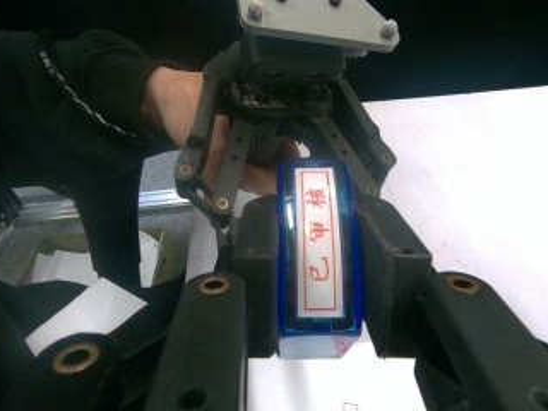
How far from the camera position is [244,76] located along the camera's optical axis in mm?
169

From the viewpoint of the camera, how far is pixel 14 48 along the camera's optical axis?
0.854ft

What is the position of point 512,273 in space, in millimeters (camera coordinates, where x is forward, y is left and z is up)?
(294, -193, -55)

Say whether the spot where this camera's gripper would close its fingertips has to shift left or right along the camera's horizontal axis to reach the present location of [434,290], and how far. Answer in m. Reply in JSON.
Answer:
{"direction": "right", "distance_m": 0.019}

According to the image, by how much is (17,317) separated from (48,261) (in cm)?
94.6

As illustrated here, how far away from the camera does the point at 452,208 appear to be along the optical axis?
1.154 ft

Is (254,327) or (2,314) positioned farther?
(2,314)

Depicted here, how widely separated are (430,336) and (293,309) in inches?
1.13

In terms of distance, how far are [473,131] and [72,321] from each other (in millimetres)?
466

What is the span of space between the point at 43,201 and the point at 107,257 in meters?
1.168

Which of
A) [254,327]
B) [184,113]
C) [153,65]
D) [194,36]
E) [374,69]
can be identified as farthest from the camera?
[374,69]

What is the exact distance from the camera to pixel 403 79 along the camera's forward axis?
2.298 feet

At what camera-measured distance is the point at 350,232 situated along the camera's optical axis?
90 millimetres

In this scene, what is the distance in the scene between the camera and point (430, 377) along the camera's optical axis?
0.071 meters

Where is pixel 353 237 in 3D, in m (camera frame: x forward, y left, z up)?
(0.090, -0.019, -0.008)

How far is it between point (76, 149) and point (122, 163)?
32mm

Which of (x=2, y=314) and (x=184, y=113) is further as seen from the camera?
(x=2, y=314)

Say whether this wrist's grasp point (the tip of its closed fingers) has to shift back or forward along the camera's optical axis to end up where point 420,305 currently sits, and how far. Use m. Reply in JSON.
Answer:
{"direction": "back", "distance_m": 0.039}

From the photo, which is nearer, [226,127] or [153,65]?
[226,127]

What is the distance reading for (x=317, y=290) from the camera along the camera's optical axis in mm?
84

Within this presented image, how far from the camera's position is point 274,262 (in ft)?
0.250

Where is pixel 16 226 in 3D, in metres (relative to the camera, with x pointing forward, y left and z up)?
(1.371, 0.944, -0.078)

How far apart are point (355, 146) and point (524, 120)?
0.377m

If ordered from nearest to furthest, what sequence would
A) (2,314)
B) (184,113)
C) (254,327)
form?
1. (254,327)
2. (184,113)
3. (2,314)

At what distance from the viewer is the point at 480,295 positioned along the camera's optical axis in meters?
0.068

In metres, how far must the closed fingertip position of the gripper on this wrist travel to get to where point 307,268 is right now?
0.028

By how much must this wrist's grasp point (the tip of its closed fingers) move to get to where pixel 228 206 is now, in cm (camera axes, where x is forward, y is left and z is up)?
(6.0, 3.2, 0.8)
